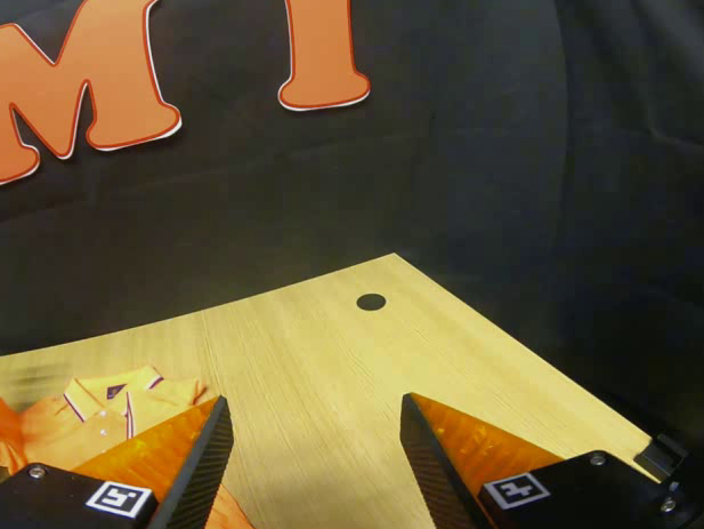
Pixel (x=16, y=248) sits 44 centimetres from the camera.
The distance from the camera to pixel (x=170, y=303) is 64 centimetres.
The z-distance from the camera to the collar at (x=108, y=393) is 45 centimetres.
